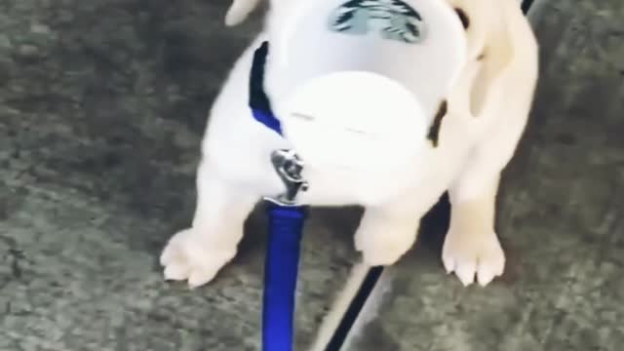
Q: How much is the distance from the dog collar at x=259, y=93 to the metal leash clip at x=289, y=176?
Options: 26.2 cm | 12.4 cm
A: 12.4 cm
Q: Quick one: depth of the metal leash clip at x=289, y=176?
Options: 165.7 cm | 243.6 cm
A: 165.7 cm
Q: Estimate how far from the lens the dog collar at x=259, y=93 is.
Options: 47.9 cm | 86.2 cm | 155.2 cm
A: 155.2 cm
